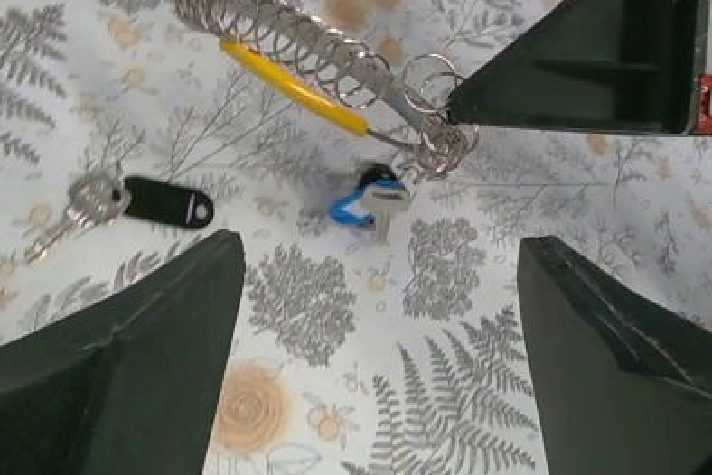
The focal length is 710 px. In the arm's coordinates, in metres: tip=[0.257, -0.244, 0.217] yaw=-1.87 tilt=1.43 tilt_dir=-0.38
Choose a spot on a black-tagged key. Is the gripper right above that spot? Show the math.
Black-tagged key: pixel (163, 203)
Where the gripper would land: (161, 415)
Error right in the picture ≈ -0.016 m
Error up in the picture ≈ 0.096 m
Picture right, in the arm's axes = (cos(yaw), sin(yaw)) = (cos(-1.87), sin(-1.87)) = (-0.295, -0.956)
Picture up, in the arm's axes = (-sin(yaw), cos(yaw)) = (0.956, -0.295)
Move = error right × picture right + error up × picture up = -0.016 × (-0.295, -0.956) + 0.096 × (0.956, -0.295) = (0.096, -0.013) m
New position = tip + move = (0.257, -0.244) + (0.096, -0.013) = (0.353, -0.257) m
Distance to move = √(0.096² + (-0.013)²) = 0.097 m
Lined up (within 0.02 m)? 0.097 ≥ 0.02, so no
